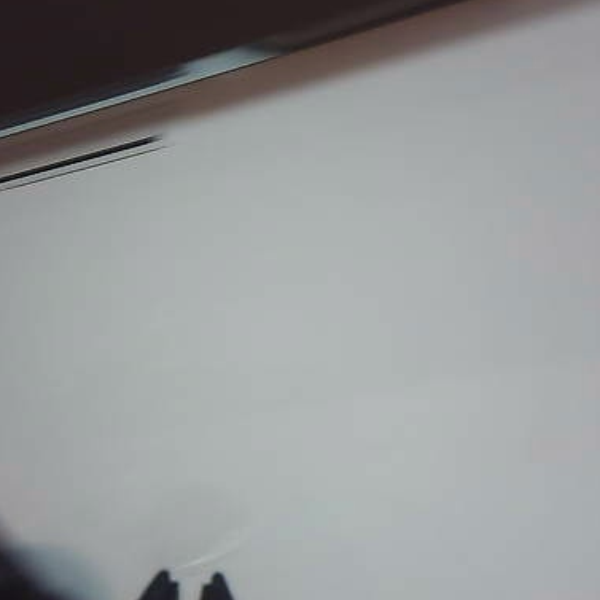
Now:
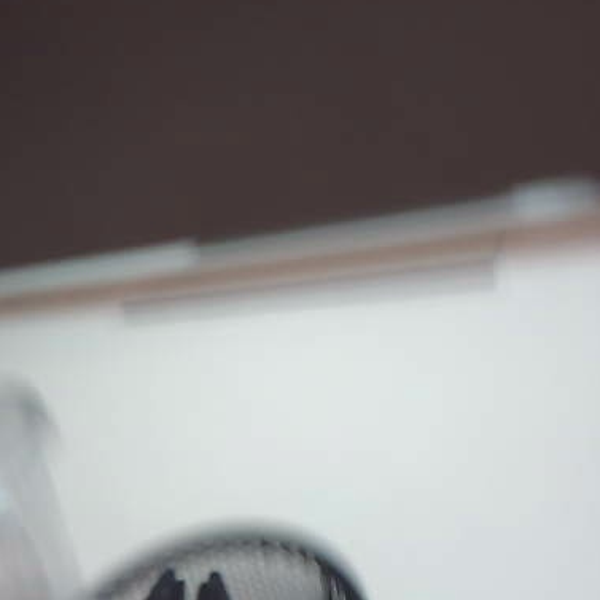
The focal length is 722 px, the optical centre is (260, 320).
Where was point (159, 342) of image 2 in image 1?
out of view
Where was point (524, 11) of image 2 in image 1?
out of view
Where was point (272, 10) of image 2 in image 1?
out of view
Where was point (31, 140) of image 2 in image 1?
out of view
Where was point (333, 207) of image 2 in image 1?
[6, 93]
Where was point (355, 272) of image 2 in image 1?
[34, 159]
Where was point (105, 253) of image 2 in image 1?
out of view
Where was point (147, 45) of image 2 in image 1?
out of view
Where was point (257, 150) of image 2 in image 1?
out of view
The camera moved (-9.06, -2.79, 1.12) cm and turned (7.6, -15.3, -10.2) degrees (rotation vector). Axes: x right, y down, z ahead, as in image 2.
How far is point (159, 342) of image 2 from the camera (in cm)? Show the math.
Match in image 1: out of view, so can't triangulate
Depth: about 63.9 cm
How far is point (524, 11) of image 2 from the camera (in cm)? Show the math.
Match in image 1: out of view, so can't triangulate
Depth: about 60.0 cm
